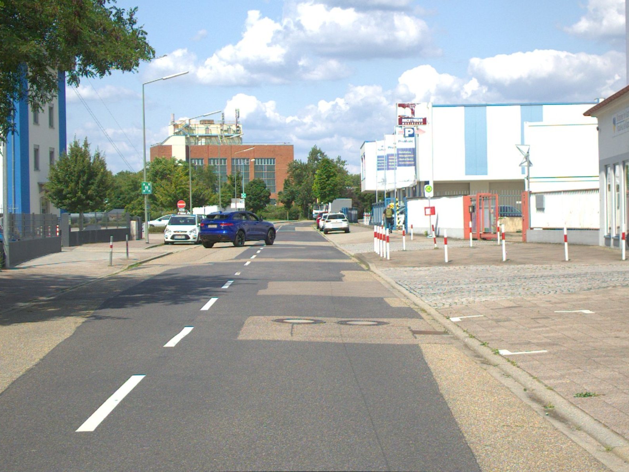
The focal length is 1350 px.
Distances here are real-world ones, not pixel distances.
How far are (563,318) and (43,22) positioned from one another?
9.27 meters

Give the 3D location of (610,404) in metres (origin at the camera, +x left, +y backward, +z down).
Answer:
(-2.42, -11.03, 1.37)

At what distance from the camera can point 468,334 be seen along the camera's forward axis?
18.0m

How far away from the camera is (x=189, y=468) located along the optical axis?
26.3ft

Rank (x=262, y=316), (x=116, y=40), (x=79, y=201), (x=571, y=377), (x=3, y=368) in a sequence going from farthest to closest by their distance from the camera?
(x=79, y=201) → (x=116, y=40) → (x=262, y=316) → (x=3, y=368) → (x=571, y=377)

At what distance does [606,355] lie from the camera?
14541 mm

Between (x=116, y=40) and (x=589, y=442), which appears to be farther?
(x=116, y=40)

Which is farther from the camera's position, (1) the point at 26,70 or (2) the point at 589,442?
(1) the point at 26,70

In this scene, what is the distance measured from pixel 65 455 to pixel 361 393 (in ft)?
12.4

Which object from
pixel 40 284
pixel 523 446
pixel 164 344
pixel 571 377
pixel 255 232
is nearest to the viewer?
pixel 523 446

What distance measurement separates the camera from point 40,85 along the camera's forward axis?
2450 centimetres

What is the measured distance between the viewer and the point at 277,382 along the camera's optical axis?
1241 centimetres

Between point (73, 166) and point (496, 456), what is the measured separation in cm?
6993

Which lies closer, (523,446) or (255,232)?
(523,446)

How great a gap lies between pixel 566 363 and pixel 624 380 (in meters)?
1.63

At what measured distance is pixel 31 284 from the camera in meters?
32.3

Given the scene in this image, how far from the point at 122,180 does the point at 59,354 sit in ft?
206

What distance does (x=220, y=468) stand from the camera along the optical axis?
7998 millimetres

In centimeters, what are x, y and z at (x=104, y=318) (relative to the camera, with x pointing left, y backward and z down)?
(332, -2129, 129)

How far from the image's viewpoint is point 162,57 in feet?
75.3

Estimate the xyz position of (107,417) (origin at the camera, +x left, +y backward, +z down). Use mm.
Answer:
(1554, -10113, 1354)

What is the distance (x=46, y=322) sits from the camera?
20.9m

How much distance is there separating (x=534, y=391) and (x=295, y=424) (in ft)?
10.6
